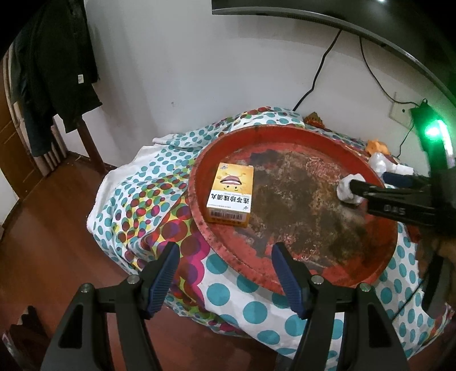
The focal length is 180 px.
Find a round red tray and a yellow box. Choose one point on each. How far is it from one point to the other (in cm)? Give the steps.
Round red tray: at (347, 245), depth ≈ 18.7 cm
Yellow box: at (228, 205), depth ≈ 19.9 cm
Gap in the image plane ≈ 17.0 cm
Depth gap = 19.9 - 18.7 = 1.2 cm
Straight-line distance = √(gap in the image plane² + depth gap²) = √(17.0² + 1.2²) = 17.0 cm
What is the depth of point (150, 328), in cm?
57.6
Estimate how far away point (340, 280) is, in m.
0.16
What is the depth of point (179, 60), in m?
0.45
